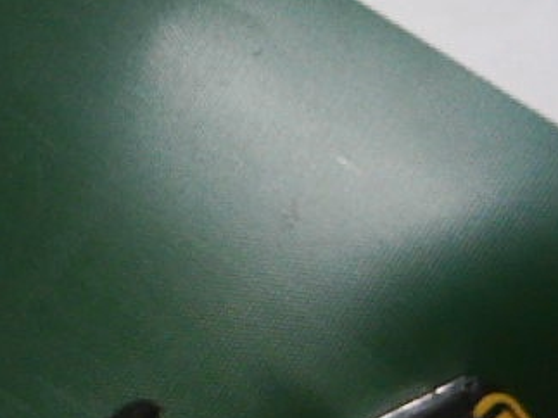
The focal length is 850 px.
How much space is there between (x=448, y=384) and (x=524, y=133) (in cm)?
5.5

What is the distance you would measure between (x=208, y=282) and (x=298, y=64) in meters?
0.051

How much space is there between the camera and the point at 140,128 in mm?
193

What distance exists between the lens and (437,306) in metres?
0.174

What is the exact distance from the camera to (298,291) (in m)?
0.182

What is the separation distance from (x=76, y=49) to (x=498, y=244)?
103 millimetres

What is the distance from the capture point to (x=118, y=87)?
19.5 centimetres

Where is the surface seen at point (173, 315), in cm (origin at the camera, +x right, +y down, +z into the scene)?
(-2.2, 2.3, 18.7)

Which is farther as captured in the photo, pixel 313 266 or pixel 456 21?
pixel 456 21

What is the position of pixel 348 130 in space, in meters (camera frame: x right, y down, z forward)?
(0.015, -0.017, 0.183)

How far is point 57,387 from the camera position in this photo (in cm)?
19.1

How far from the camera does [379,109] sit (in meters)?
0.181

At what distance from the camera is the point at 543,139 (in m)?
0.173

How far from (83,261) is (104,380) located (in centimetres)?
2.6

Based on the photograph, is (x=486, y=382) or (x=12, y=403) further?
(x=12, y=403)

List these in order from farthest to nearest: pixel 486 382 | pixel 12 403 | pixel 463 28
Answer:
pixel 463 28
pixel 12 403
pixel 486 382

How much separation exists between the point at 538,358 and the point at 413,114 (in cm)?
5.7

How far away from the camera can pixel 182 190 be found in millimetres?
190

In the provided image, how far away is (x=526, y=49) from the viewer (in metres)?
0.241

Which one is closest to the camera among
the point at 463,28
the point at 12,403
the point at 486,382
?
the point at 486,382

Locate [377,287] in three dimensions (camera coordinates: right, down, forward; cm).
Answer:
(2.1, 1.7, 17.8)

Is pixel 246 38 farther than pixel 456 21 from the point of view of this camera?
No

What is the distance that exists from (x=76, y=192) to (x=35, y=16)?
1.63 inches
